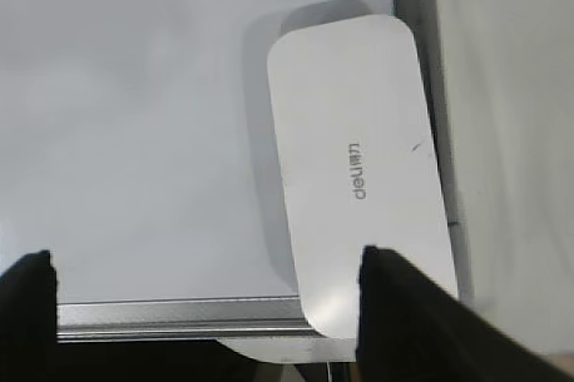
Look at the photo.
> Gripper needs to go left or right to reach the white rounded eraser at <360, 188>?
To bring the tool in line with the white rounded eraser at <360, 188>, nudge it right.
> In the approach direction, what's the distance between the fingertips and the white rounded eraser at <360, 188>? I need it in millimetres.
The white rounded eraser at <360, 188> lies ahead of the gripper tips, along the gripper axis, by 117 mm.
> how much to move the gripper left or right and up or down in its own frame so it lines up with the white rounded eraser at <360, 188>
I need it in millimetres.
The sideways and vertical offset from the gripper's axis to the white rounded eraser at <360, 188> is 65 mm right and 38 mm down.
